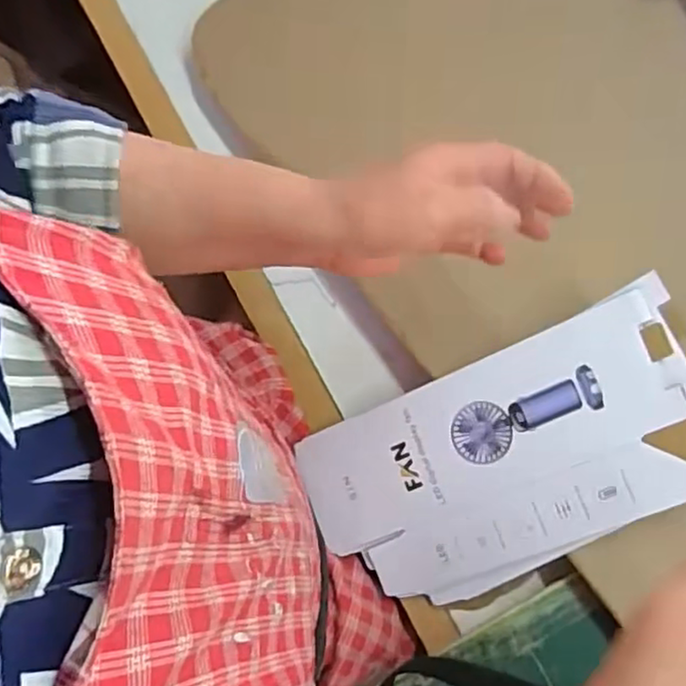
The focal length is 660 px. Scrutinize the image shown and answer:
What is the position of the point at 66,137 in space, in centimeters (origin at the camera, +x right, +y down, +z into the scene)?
(-13.3, -9.7, 37.0)

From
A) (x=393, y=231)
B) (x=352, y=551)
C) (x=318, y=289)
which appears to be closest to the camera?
(x=393, y=231)

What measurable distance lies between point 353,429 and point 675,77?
0.420m

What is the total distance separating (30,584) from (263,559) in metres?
0.128

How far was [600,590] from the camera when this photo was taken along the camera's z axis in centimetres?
43.3

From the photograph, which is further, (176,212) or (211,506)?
(176,212)

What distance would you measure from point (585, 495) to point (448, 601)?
0.444ft

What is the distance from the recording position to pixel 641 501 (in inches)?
16.50

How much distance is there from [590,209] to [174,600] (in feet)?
1.819

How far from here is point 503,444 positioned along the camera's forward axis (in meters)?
0.463

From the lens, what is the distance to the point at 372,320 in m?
0.558

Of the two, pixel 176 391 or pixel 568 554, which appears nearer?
pixel 176 391

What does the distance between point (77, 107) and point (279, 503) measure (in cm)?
22.7

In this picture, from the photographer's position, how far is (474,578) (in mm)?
466

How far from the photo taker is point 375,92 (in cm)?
64.4

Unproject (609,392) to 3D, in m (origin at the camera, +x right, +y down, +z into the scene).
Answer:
(0.184, 0.035, 0.434)

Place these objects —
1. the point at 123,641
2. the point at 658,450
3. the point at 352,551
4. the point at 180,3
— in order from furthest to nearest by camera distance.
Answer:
1. the point at 180,3
2. the point at 352,551
3. the point at 658,450
4. the point at 123,641

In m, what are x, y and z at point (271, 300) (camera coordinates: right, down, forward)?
(-0.054, -0.030, 0.560)

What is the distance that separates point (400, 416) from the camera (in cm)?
49.9

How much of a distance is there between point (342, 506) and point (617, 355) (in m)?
0.238

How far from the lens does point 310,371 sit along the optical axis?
0.560 meters

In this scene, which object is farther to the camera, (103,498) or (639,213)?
(639,213)

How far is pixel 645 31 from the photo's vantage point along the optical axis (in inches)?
23.19
